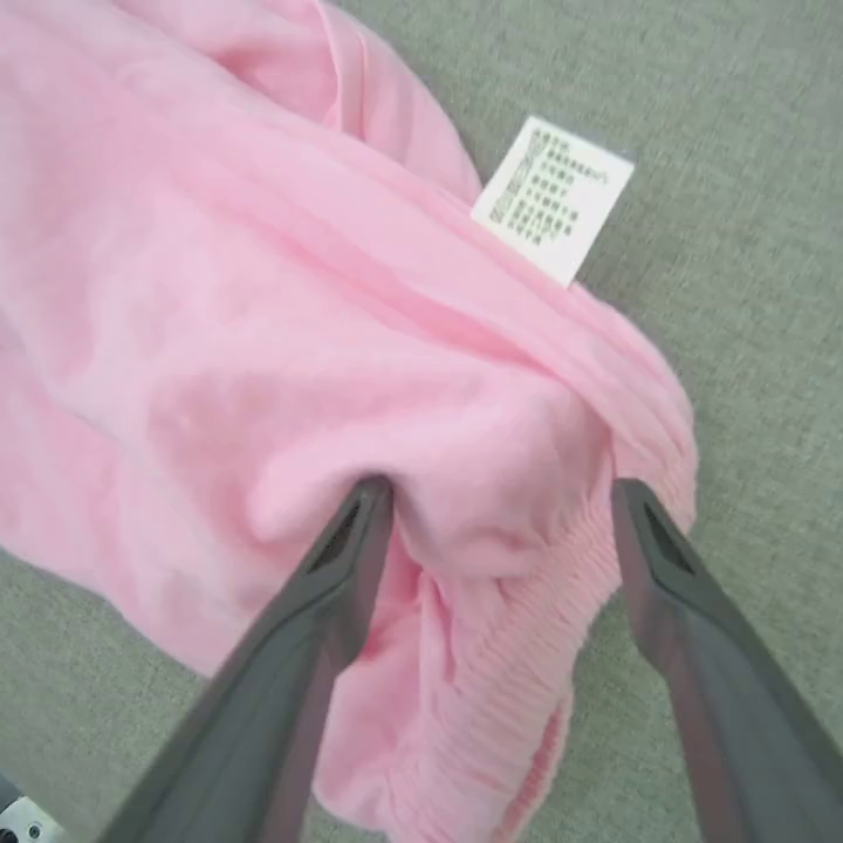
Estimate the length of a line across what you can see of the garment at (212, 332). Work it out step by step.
Physical span ≈ 16.5 cm
Edges: (37, 567), (409, 71)
Span in the image = √((409 - 37)² + (567 - 71)²) = 620 px
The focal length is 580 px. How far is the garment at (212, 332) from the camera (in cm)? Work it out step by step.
Depth = focal length × physical span / span in the image = 580 × 16.5 / 620 = 15.4 cm
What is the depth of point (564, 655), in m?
0.119
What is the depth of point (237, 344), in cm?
12.4
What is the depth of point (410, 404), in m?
0.115
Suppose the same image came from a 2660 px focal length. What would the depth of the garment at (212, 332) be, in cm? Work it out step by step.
Depth = focal length × physical span / span in the image = 2660 × 16.5 / 620 = 70.8 cm
